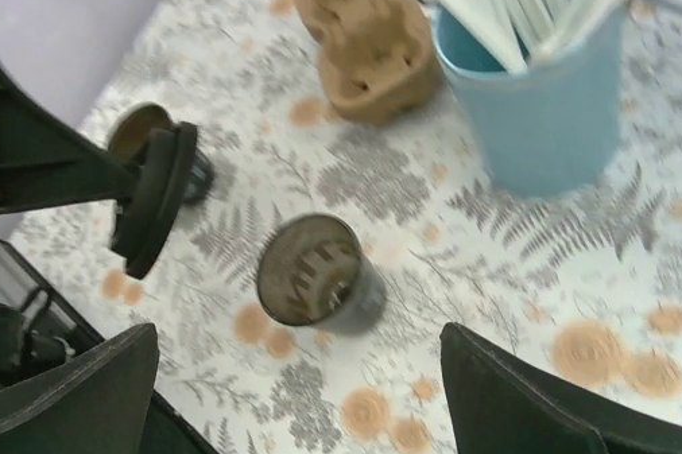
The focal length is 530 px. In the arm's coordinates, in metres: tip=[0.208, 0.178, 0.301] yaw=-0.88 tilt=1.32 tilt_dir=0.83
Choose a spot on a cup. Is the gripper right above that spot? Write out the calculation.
Cup: at (542, 121)
Spot straight below the gripper: (492, 436)
Error right in the picture ≈ 0.074 m
Error up in the picture ≈ 0.179 m
Picture right, in the arm's axes = (cos(yaw), sin(yaw)) = (cos(-0.88), sin(-0.88)) = (0.637, -0.771)
Picture up, in the arm's axes = (-sin(yaw), cos(yaw)) = (0.771, 0.637)
Move = error right * picture right + error up * picture up = 0.074 * (0.637, -0.771) + 0.179 * (0.771, 0.637) = (0.185, 0.057) m
Target = tip + move = (0.208, 0.178) + (0.185, 0.057) = (0.393, 0.235) m
Length of the move = sqrt(0.185^2 + 0.057^2) = 0.194 m
Lined up (within 0.02 m)? 0.194 >= 0.02, so no
